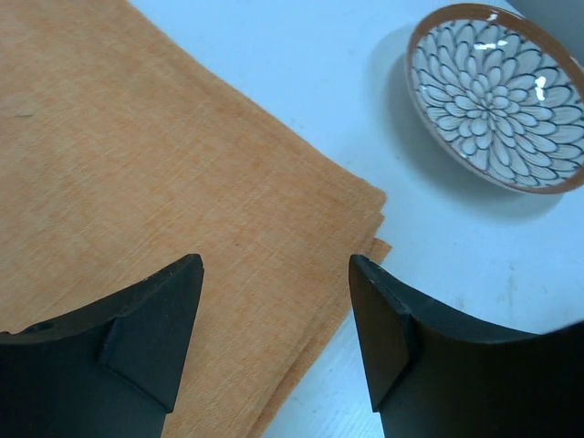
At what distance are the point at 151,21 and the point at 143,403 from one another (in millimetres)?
299

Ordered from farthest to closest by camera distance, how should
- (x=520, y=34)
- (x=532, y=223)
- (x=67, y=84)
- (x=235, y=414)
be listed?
1. (x=520, y=34)
2. (x=532, y=223)
3. (x=67, y=84)
4. (x=235, y=414)

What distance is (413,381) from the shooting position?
0.252 feet

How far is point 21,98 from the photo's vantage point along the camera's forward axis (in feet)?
0.818

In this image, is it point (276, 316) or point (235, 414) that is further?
point (276, 316)

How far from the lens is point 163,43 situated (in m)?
0.286

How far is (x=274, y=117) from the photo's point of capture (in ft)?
0.940

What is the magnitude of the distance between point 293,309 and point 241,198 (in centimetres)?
8.8

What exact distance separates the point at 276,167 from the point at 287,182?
15mm

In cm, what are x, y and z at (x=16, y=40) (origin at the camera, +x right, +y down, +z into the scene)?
(-20.4, -13.5, 26.0)

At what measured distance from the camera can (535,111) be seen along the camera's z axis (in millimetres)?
372

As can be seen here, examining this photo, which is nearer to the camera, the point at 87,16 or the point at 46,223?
the point at 46,223

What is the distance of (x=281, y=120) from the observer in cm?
30.2

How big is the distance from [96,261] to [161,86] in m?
0.142

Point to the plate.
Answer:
(496, 90)

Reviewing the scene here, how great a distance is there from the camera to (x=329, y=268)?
0.251 metres

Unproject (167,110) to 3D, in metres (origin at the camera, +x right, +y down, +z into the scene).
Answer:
(-0.097, -0.086, 0.271)

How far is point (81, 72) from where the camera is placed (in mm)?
265
